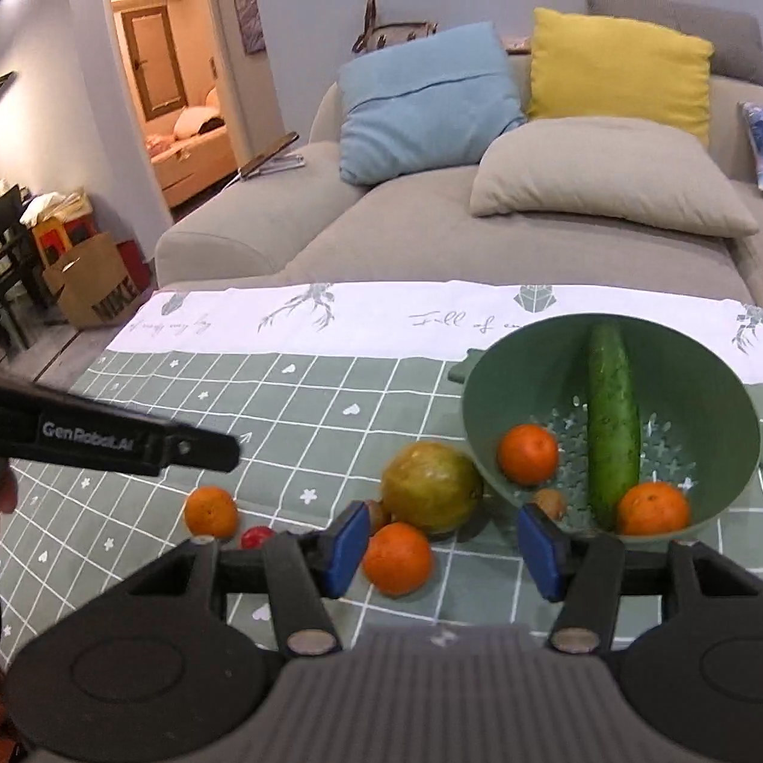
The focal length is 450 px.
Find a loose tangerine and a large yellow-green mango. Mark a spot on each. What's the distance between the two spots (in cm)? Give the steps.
Loose tangerine: at (398, 558), depth ≈ 25.9 cm
Large yellow-green mango: at (431, 486), depth ≈ 27.3 cm
Difference in the image plane ≈ 4.6 cm
Depth difference = 27.3 − 25.9 = 1.4 cm
Distance = √(difference in the image plane² + depth difference²) = √(4.6² + 1.4²) = 4.8 cm
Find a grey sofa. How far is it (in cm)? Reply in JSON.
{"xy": [511, 240], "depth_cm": 61.9}
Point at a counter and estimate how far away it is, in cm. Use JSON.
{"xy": [209, 385], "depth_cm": 47.3}
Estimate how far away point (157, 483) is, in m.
0.37
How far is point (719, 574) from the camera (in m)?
0.07
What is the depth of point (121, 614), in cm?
5.1
